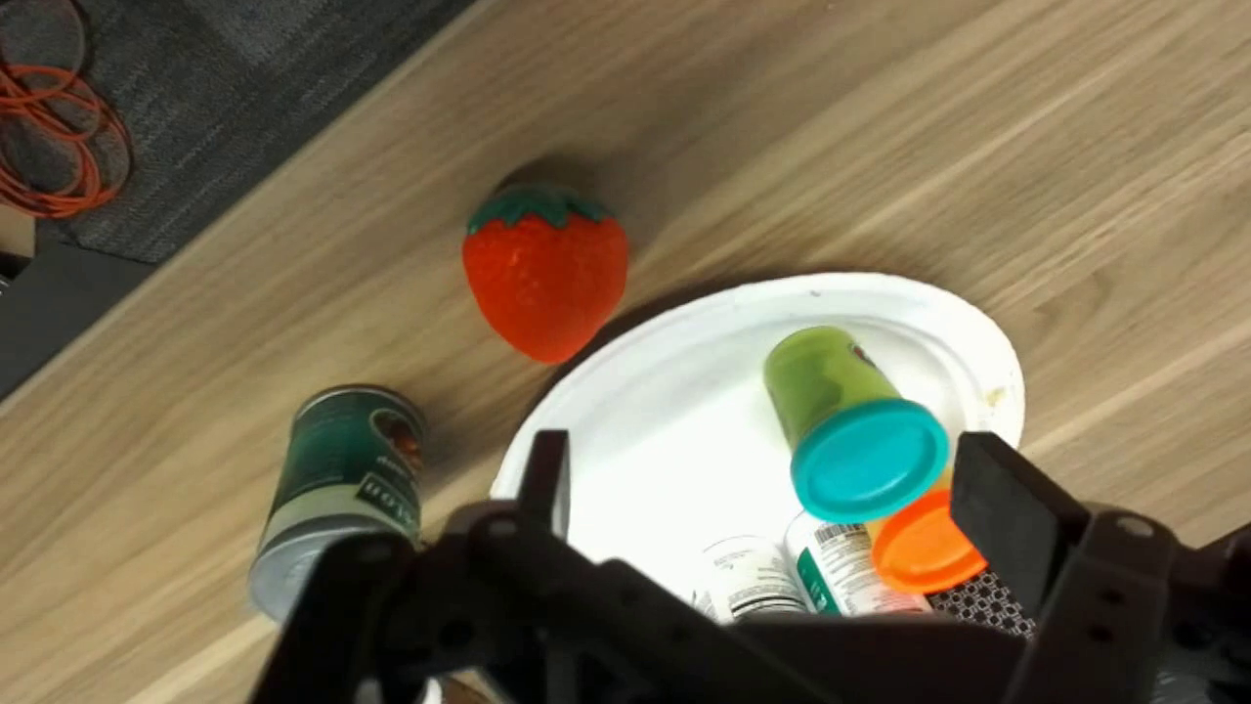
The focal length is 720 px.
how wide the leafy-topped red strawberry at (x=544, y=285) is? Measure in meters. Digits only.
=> 0.046
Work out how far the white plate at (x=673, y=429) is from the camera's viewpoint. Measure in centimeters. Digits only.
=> 27.6
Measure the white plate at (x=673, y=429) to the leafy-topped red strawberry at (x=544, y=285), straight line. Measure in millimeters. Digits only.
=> 109
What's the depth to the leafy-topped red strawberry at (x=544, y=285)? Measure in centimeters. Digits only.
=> 18.6
